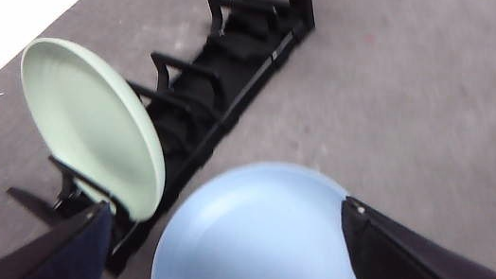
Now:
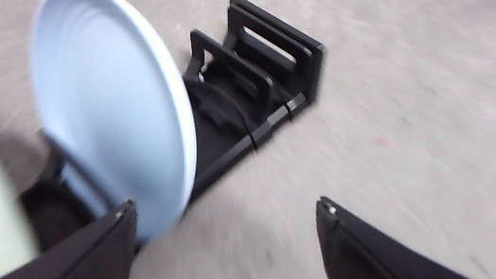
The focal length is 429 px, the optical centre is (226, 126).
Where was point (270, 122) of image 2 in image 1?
[282, 45]
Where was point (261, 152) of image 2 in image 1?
[282, 69]
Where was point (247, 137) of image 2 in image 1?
[268, 58]
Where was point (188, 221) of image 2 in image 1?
[241, 125]
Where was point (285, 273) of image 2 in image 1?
[320, 135]
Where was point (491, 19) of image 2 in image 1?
out of view
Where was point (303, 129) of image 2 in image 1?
[309, 46]
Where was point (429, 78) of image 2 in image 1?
out of view
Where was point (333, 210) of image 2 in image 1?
on the gripper
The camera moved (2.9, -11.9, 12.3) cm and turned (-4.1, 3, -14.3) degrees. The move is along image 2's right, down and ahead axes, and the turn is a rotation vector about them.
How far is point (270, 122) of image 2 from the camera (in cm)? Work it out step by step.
Match in image 1: (282, 45)
Lens distortion: small
Corrected for the turn = (282, 45) rotated by (4.1, -3, 14.3) degrees = (282, 27)
Shift in y = 27 - 122 = -95 px
Pixels from centre = 27 - 126 = -99 px
Depth = (focal length * move down - pixels from centre * move ahead) / shift = (429 * (-11.9) - (-99) * 12.3) / (-95) = (-5105.1 - (-1217.7)) / (-95) = -3887.4 / (-95) = 40.9 cm
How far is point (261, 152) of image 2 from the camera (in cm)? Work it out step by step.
Match in image 1: (282, 69)
Lens distortion: small
Corrected for the turn = (282, 69) rotated by (4.1, -3, 14.3) degrees = (276, 51)
Shift in y = 51 - 152 = -101 px
Pixels from centre = 51 - 126 = -75 px
Depth = (focal length * move down - pixels from centre * move ahead) / shift = (429 * (-11.9) - (-75) * 12.3) / (-101) = (-5105.1 - (-922.5)) / (-101) = -4182.6 / (-101) = 41.4 cm
